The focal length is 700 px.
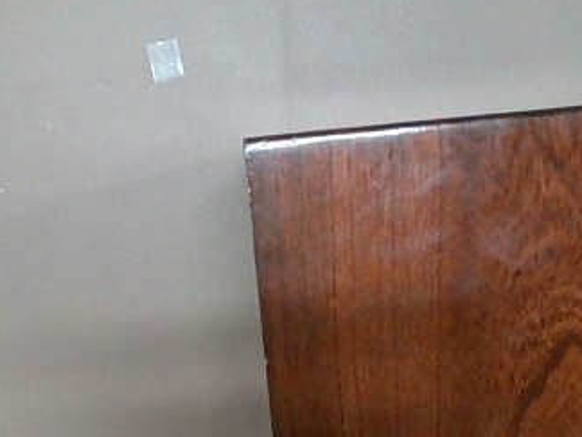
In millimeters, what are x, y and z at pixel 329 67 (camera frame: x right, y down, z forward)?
(29, -117, 551)

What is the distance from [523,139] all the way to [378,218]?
81 millimetres

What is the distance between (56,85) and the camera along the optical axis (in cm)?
54.1

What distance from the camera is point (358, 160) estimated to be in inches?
13.69

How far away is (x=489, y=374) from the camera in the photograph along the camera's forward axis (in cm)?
35.9

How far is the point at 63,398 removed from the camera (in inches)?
21.91

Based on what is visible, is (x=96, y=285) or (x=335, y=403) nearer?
(x=335, y=403)

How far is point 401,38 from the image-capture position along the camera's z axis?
21.77 inches

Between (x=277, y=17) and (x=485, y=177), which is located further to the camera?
(x=277, y=17)

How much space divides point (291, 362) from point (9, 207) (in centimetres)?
30.8

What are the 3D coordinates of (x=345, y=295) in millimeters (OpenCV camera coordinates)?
(27, 39, 352)

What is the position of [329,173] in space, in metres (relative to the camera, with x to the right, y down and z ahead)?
(0.019, -0.022, 0.347)

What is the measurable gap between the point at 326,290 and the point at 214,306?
0.225m

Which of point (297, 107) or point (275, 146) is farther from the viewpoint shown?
point (297, 107)

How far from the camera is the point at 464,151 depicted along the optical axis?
35.1cm

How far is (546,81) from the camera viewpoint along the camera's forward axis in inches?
22.08

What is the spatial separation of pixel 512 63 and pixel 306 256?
300mm

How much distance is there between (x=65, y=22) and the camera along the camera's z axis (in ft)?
1.765

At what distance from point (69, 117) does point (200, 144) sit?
105 millimetres

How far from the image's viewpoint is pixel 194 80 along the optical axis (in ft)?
1.792

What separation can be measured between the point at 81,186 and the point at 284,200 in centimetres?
25.9
